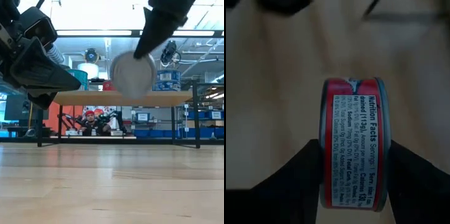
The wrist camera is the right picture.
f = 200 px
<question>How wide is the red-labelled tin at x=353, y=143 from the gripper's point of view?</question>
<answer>3.1 centimeters</answer>
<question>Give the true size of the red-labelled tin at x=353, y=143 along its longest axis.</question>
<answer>6.4 centimeters</answer>
